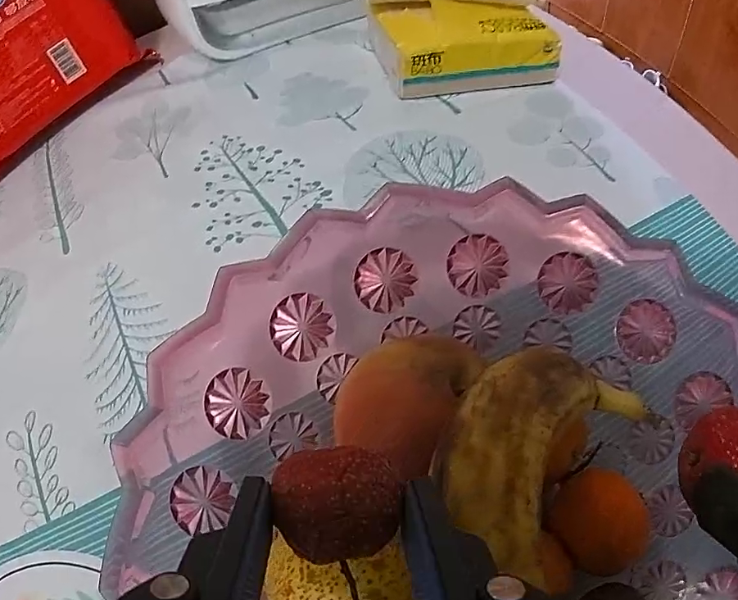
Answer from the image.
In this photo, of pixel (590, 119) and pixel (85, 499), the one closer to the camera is pixel (85, 499).
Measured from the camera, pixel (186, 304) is 282 mm away.
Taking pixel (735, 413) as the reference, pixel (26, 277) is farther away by 192 mm.
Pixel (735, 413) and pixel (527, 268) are 126 mm apart.
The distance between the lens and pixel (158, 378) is 179 mm.
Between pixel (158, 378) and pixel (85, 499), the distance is 108 mm.
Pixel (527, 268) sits 228 mm from the camera.
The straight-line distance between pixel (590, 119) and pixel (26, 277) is 444 mm.
